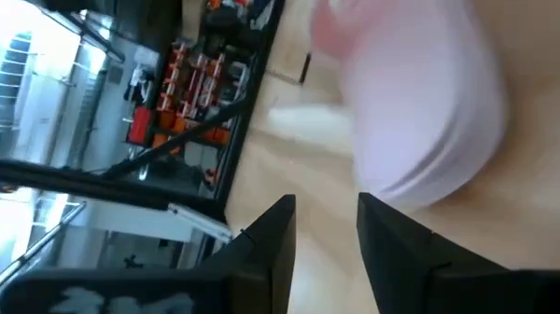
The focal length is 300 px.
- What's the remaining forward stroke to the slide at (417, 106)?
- 2.9 centimetres
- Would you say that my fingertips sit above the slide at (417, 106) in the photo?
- no
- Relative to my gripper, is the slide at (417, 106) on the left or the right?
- right
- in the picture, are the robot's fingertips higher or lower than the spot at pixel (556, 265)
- higher
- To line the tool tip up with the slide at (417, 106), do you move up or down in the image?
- up
